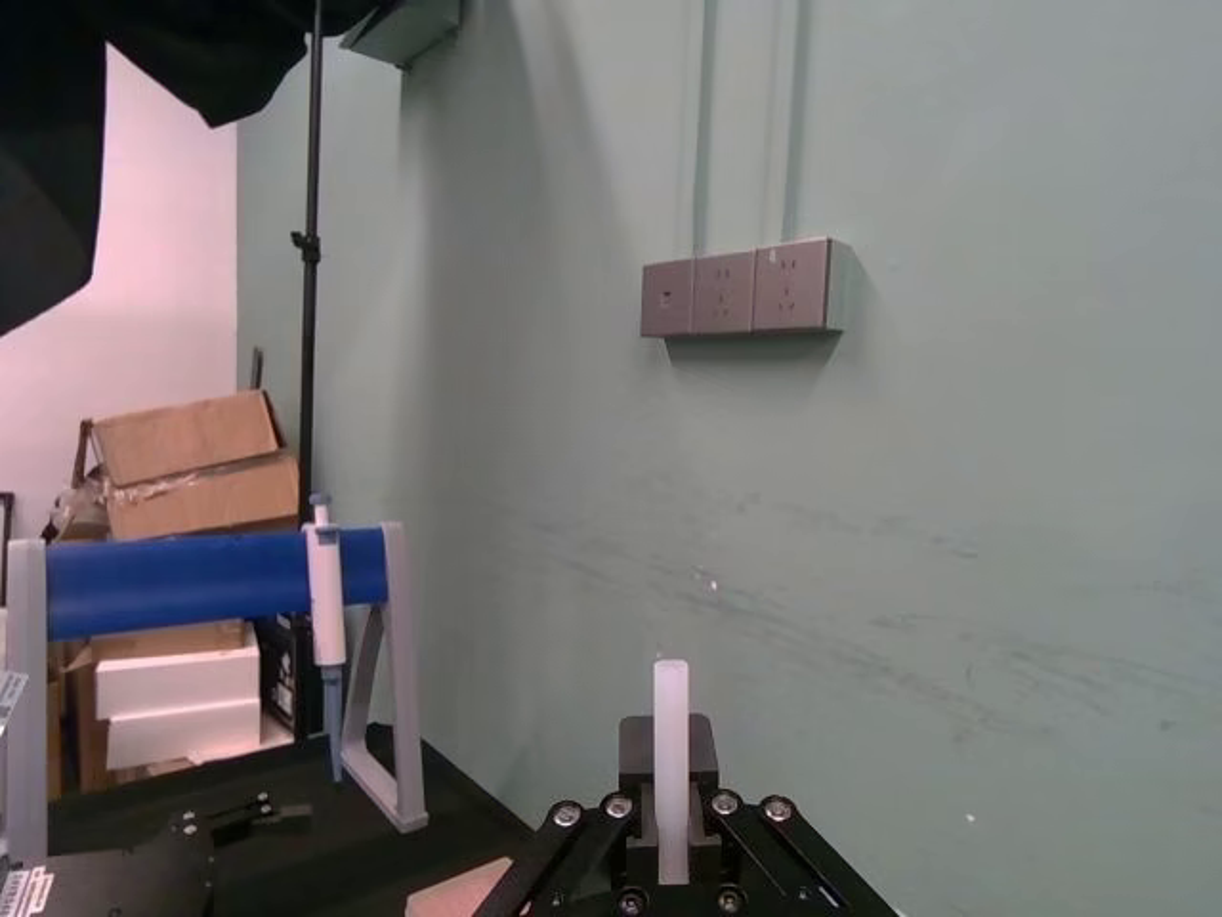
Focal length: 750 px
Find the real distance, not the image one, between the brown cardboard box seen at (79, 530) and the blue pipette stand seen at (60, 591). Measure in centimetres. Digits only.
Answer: 163.8
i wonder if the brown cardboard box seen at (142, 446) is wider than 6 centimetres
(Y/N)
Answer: Y
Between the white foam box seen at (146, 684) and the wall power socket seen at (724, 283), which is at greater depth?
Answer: white foam box
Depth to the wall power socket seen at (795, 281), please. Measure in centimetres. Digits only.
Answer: 73.7
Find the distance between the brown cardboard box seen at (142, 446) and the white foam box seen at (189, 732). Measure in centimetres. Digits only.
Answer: 62.5
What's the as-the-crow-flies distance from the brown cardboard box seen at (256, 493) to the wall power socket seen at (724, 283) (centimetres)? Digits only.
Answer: 133.9
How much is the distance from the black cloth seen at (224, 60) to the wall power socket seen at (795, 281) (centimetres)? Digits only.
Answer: 102.6
